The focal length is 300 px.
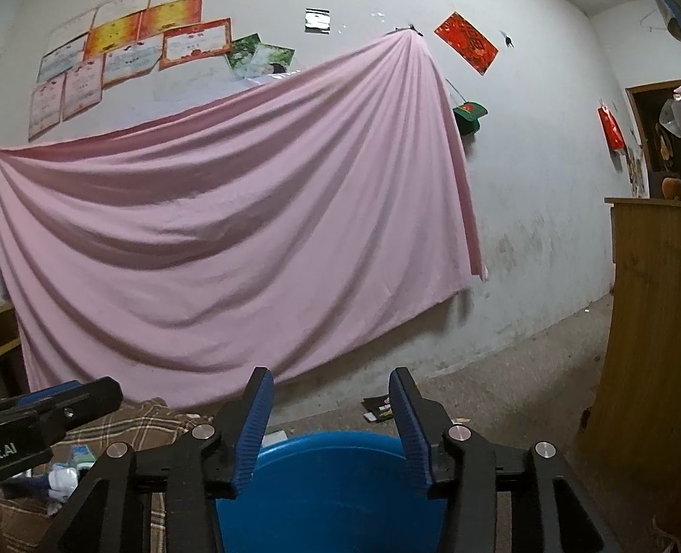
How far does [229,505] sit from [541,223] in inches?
65.31

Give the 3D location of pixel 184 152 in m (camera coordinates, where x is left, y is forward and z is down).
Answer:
(0.479, 0.797, -0.397)

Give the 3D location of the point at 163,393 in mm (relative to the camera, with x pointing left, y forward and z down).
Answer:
(563, 789, 367)

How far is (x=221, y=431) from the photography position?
0.251 ft

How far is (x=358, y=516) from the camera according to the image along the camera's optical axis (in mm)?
326

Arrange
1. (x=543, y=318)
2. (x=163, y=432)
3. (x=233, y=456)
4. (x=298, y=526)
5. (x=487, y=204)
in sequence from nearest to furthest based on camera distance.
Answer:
(x=233, y=456) → (x=163, y=432) → (x=298, y=526) → (x=487, y=204) → (x=543, y=318)

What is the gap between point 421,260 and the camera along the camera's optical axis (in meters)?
1.03

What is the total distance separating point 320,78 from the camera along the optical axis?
901 mm

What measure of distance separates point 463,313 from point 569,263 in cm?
88.2

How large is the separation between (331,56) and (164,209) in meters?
0.83

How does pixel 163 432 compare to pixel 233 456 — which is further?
pixel 163 432

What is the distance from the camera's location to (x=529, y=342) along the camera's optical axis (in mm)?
1297

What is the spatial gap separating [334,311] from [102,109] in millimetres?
1150

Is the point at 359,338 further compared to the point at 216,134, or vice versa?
the point at 359,338

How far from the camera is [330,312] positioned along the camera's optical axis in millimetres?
948

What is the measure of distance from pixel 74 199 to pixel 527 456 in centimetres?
117.5

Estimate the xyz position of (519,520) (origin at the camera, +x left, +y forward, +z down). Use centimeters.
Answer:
(-4.8, 4.8, 6.2)

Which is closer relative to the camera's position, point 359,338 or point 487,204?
point 359,338

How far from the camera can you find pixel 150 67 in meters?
0.75

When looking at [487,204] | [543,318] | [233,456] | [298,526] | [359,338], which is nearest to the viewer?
[233,456]

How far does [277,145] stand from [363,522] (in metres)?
0.98

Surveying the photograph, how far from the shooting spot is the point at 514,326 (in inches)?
51.63

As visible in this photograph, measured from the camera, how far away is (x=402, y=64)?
3.163 ft
